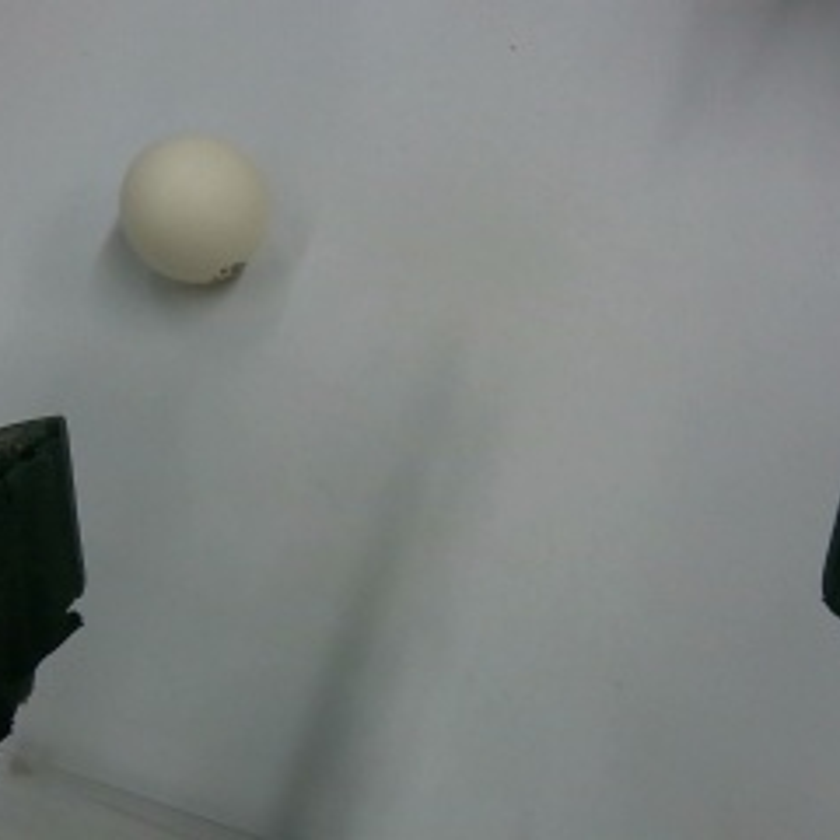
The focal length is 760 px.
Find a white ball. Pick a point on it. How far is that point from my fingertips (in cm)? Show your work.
Where the fingertips would meet: at (446, 471), depth ≈ 11.4 cm
White ball: at (194, 201), depth ≈ 19.5 cm
Ahead = object depth - fingertip depth = 19.5 - 11.4 = 8.1 cm
Right of the fingertips ≈ -5.8 cm
Down from the fingertips ≈ -6.4 cm
Straight-line distance = sqrt(ahead^2 + right^2 + down^2) = sqrt(8.1^2 + (-5.8)^2 + (-6.4)^2) = 11.8 cm
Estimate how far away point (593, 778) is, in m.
0.199
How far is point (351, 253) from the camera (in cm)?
23.3
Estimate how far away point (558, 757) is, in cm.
20.0
